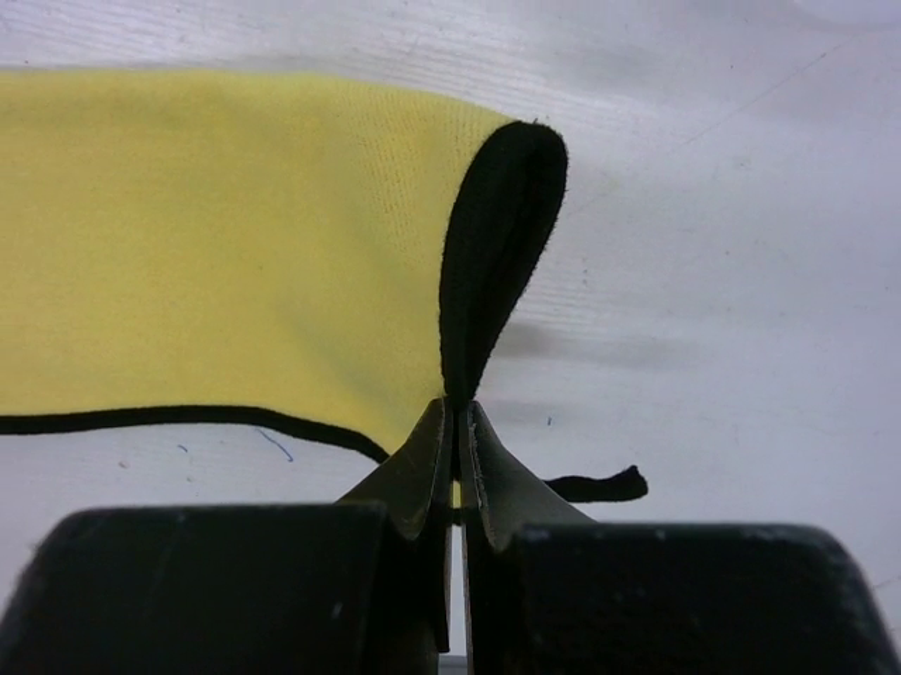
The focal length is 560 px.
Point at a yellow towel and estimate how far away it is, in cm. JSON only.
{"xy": [296, 253], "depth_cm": 23.6}
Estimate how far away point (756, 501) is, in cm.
30.8
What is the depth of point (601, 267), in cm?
25.2
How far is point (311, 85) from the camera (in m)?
0.212
